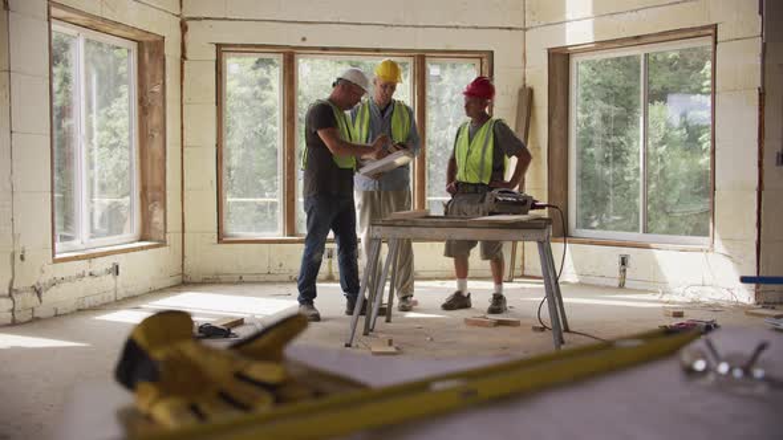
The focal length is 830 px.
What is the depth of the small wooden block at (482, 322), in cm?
563.1
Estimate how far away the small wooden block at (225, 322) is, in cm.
550.0
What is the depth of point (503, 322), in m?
5.656
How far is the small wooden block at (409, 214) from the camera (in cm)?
512.1
